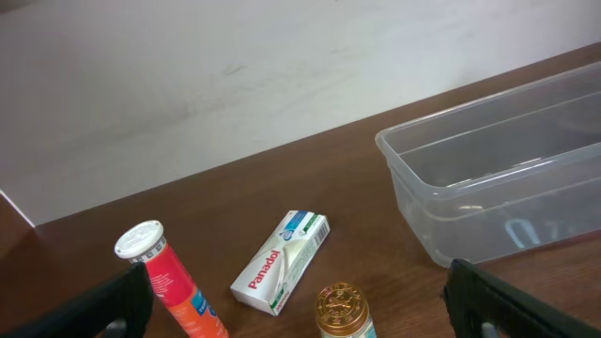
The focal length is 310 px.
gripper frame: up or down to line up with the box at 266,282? down
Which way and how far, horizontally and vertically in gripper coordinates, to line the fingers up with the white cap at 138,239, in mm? left: 108 mm and down: 58 mm
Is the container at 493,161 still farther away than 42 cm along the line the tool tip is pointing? nope
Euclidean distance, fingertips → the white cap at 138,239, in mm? 152 mm
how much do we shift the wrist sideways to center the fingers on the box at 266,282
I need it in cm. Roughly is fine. left: 3 cm
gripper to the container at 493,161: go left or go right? right
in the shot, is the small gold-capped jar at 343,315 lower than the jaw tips yep
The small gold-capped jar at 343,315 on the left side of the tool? nope
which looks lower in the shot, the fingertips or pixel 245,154 the fingertips
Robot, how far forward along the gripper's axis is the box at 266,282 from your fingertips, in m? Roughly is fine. 0.14 m
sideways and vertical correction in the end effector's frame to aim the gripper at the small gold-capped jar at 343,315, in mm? right: 29 mm and down: 109 mm
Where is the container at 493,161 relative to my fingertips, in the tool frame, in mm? right: 226 mm, down: 76 mm and forward: 254 mm
